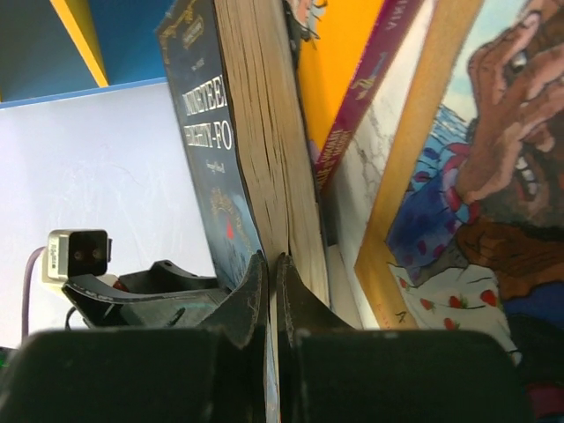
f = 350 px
Measured in 3D, the distance from the spot at pixel (335, 254) to the spot at pixel (357, 318) is 3.5 cm.
The camera sees the spot at pixel (491, 75) at a depth of 6.7 cm.
From where the picture was taken, the spot at pixel (307, 272) is about 15.1 cm away.
Between the spot at pixel (357, 318) and the spot at pixel (499, 77), the one more in the foreground is the spot at pixel (499, 77).
Of the spot at pixel (39, 66) and the spot at pixel (335, 254), the one farther from the camera is the spot at pixel (39, 66).
